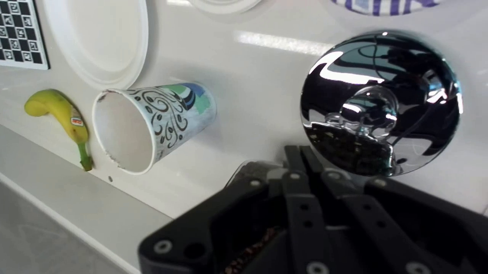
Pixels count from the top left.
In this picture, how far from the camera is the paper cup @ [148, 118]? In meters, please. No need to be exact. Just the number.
0.25
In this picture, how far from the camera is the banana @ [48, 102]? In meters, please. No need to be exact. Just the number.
0.50
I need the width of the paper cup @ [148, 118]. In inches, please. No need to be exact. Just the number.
3
